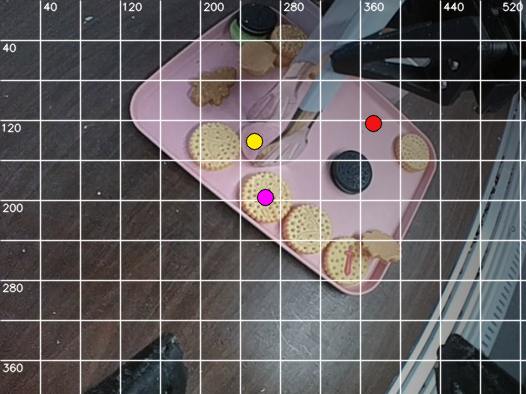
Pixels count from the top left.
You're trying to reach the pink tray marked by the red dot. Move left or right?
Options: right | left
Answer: right
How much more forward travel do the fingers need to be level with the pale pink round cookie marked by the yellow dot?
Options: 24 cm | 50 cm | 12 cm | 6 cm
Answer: 24 cm
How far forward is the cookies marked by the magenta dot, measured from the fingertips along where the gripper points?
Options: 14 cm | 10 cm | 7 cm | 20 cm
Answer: 20 cm
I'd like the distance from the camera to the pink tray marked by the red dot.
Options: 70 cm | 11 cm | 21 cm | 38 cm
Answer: 38 cm
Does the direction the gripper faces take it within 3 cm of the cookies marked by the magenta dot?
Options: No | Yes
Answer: No
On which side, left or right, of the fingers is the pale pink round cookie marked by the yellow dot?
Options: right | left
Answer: left
